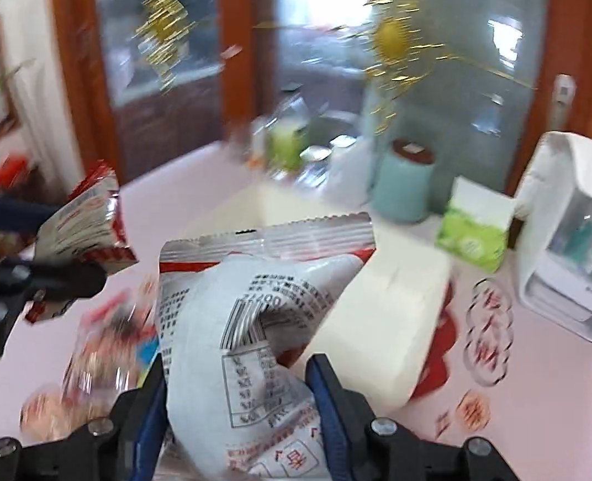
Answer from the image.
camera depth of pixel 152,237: 53.2 centimetres.
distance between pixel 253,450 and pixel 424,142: 68.1 centimetres.
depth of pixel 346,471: 6.6 centimetres.
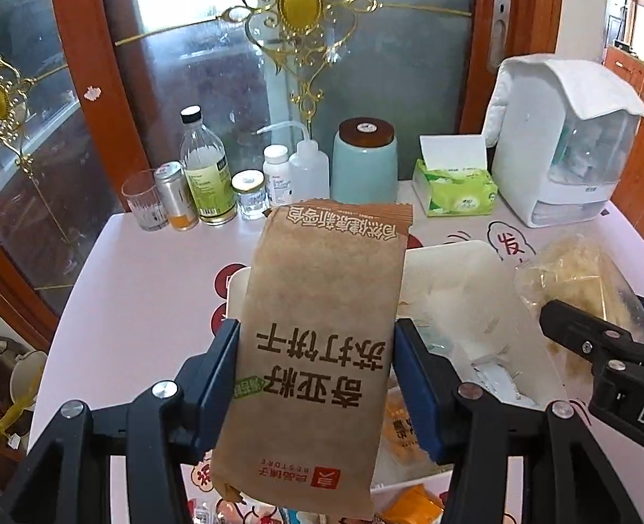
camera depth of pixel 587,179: 41.1 centimetres.
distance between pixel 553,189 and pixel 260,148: 49.9 centimetres.
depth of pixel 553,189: 41.9 centimetres.
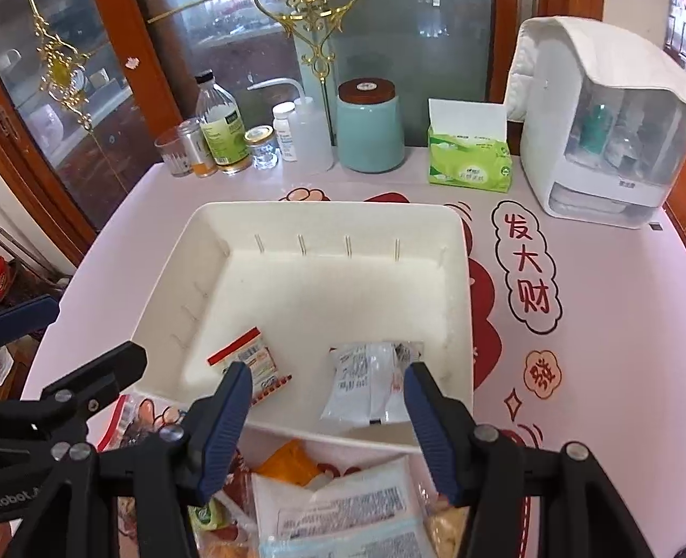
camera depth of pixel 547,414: 27.2 centimetres.
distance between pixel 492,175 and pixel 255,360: 40.7 centimetres.
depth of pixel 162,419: 30.8 centimetres.
